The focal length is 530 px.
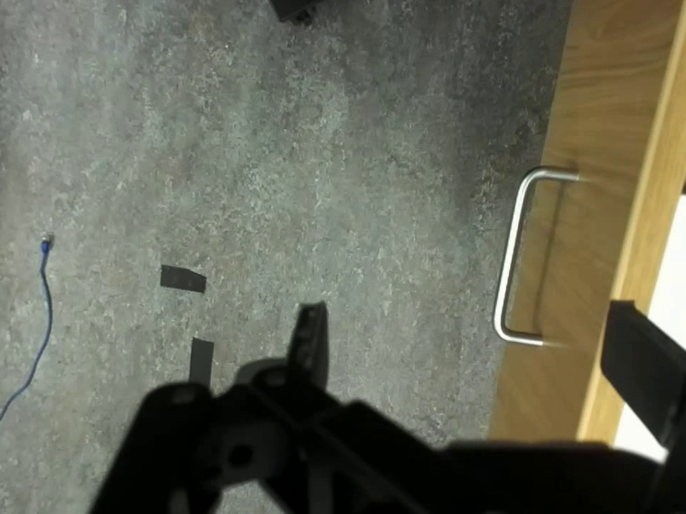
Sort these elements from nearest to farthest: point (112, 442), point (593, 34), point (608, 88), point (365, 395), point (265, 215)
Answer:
point (608, 88) → point (593, 34) → point (265, 215) → point (365, 395) → point (112, 442)

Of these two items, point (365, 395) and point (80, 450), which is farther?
point (80, 450)

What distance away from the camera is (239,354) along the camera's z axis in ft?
3.917

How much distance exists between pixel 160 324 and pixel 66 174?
371 millimetres

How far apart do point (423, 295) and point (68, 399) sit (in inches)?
33.98

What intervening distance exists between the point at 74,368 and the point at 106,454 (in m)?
0.231

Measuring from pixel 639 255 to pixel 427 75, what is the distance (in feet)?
2.808

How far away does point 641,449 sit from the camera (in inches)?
14.45

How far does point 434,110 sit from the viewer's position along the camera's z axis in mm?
1022

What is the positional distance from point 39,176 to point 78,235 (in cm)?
14.2

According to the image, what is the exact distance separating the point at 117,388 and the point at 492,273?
2.926ft

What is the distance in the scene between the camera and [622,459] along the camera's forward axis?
0.298ft

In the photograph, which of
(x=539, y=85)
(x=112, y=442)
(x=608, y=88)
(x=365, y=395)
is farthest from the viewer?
(x=112, y=442)

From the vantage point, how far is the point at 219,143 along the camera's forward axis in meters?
1.078

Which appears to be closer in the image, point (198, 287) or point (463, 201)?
point (463, 201)

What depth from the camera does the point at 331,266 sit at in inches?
44.18

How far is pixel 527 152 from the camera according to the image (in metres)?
1.028

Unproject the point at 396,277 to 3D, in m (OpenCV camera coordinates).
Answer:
(0.114, 0.044, 1.116)

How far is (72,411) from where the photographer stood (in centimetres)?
126.6

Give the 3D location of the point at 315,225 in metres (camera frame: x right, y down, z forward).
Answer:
(-0.057, -0.066, 1.103)

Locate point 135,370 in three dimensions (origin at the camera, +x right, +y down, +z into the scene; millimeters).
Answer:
(-475, 262, 1227)

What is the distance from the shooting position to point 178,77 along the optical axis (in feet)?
3.456
